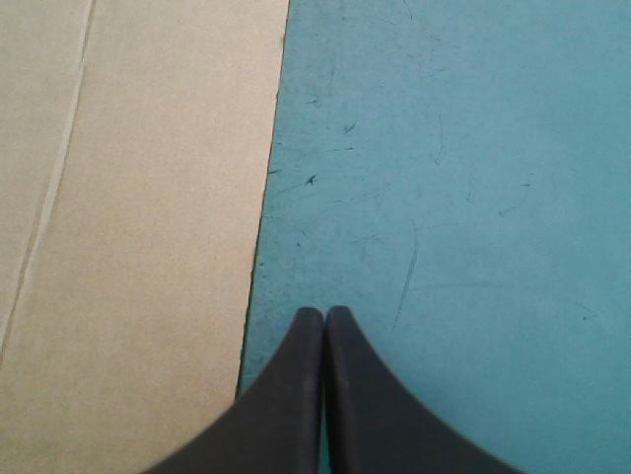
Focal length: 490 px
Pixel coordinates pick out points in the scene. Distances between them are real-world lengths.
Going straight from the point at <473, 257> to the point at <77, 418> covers 183 millimeters.
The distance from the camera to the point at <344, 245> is 223 millimeters.
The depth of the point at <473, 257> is 220 millimeters.
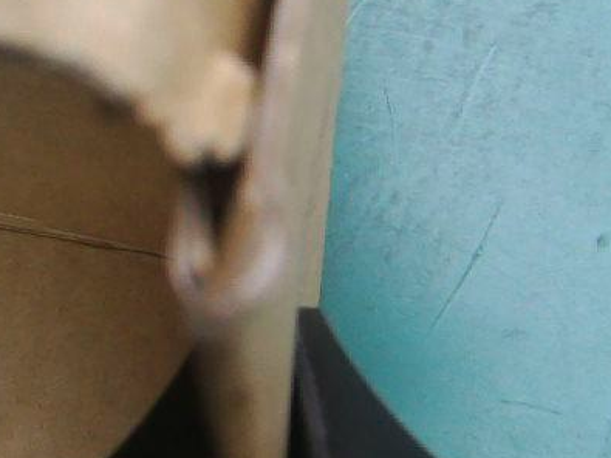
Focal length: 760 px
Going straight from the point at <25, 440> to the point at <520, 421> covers 144 millimeters.
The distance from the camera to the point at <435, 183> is 246 millimeters.
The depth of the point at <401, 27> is 248 millimeters.
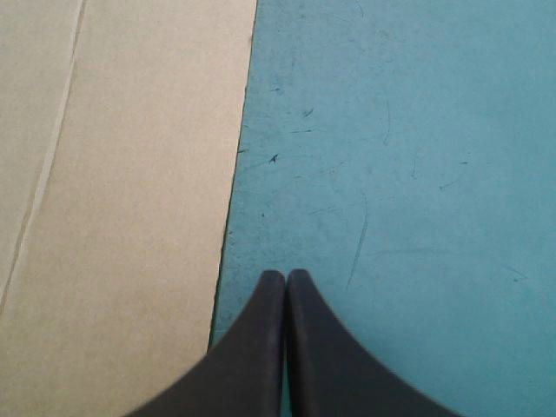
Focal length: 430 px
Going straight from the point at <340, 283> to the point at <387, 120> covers 93 millimeters.
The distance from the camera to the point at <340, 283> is 213 millimeters.
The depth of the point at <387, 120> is 237 millimeters.
